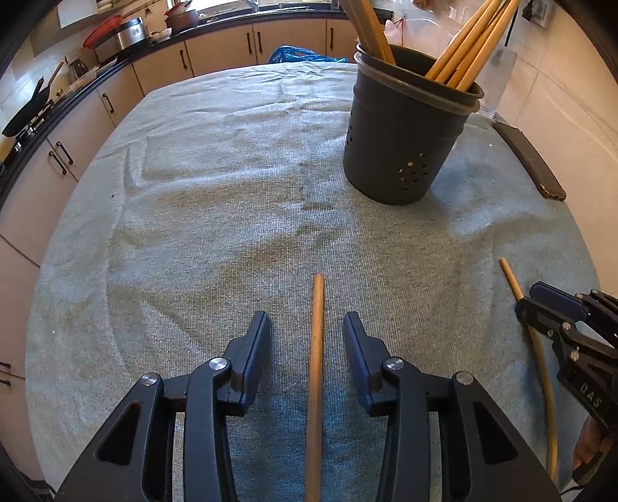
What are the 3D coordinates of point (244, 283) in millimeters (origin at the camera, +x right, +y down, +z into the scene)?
(-38, 16, 138)

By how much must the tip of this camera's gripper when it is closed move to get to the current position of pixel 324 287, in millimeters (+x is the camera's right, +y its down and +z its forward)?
(10, -17, 6)

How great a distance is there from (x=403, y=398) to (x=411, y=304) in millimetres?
80

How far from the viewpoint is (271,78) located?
28.9 centimetres

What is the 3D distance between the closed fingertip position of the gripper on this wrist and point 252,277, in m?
0.04

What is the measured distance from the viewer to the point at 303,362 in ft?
0.39

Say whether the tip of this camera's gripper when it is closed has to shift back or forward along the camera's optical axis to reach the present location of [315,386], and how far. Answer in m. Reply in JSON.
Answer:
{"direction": "back", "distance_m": 0.021}

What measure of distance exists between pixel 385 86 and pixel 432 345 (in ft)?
0.48

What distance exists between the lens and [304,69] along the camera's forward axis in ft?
1.00

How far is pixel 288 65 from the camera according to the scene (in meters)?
0.32

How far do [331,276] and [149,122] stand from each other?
33.3 cm

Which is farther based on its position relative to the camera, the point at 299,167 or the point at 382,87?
the point at 299,167

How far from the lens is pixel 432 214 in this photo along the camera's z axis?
0.537ft

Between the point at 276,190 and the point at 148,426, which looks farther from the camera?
the point at 276,190

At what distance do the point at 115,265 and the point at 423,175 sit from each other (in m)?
0.24

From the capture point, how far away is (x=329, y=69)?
0.31m

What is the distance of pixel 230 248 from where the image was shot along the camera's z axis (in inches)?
5.85

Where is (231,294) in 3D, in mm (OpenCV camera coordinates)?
(-44, 22, 134)

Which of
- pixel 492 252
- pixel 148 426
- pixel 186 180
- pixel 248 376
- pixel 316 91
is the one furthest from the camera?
pixel 316 91

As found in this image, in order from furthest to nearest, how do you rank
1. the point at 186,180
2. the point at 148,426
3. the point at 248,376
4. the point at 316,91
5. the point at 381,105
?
the point at 316,91, the point at 186,180, the point at 381,105, the point at 248,376, the point at 148,426

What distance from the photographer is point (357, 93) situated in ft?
0.38

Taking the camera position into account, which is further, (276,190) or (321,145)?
(321,145)

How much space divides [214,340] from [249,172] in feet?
0.43

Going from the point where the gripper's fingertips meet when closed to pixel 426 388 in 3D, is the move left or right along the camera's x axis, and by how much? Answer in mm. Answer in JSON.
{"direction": "right", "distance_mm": 44}

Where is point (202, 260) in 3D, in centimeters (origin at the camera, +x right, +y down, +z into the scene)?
(-6.8, 0.2, 14.4)

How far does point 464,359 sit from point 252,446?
133 mm

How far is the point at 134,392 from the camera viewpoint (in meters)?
0.06
